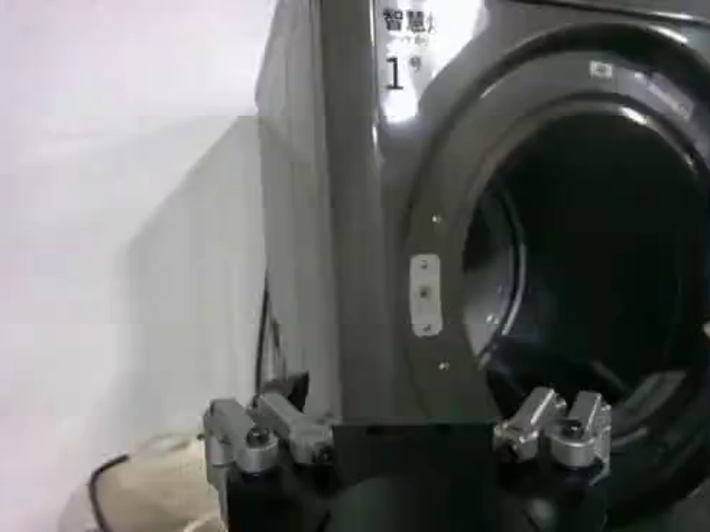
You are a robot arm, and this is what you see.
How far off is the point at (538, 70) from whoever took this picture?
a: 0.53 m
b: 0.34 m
a

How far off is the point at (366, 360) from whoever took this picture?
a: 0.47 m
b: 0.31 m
a

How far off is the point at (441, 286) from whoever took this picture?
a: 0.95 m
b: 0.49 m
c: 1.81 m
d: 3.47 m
b

